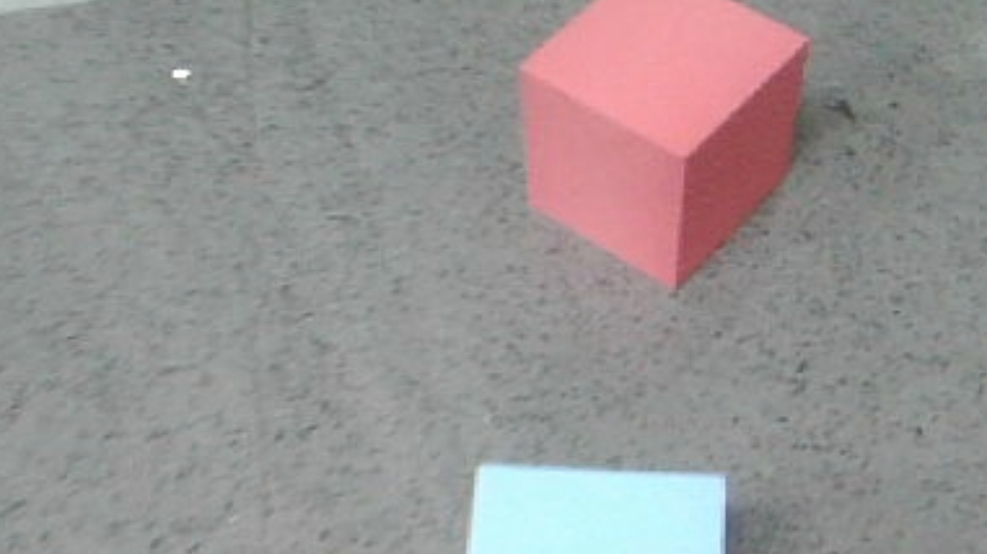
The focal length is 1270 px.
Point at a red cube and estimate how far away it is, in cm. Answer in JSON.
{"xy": [664, 97], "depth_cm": 36.4}
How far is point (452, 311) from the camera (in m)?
0.404
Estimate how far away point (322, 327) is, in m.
0.404
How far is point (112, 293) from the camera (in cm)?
41.6
